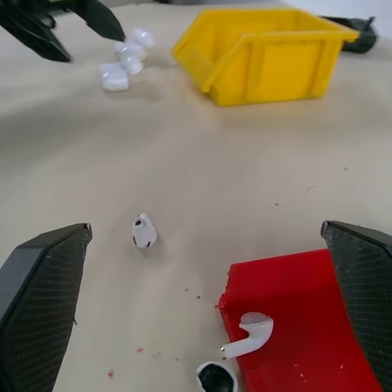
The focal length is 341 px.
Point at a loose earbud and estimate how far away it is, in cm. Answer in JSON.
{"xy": [144, 231], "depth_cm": 22.8}
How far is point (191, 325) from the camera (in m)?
0.19
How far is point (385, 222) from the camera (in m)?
0.25
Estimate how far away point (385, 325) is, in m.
0.07
